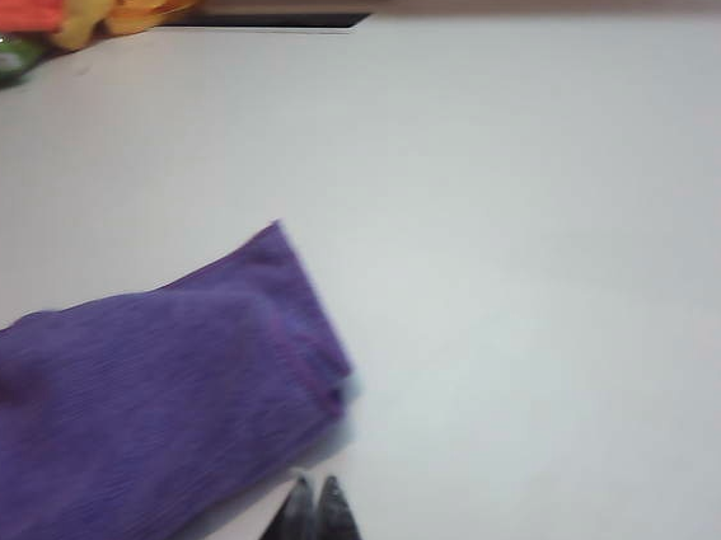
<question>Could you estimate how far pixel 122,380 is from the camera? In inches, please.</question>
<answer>Pixel 122,380 sits about 10.2 in away.</answer>
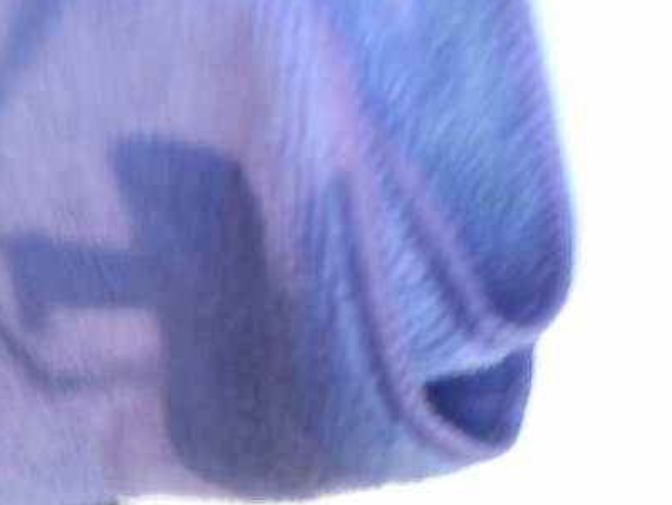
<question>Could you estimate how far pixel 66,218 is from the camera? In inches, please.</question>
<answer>Pixel 66,218 sits about 4.9 in away.</answer>
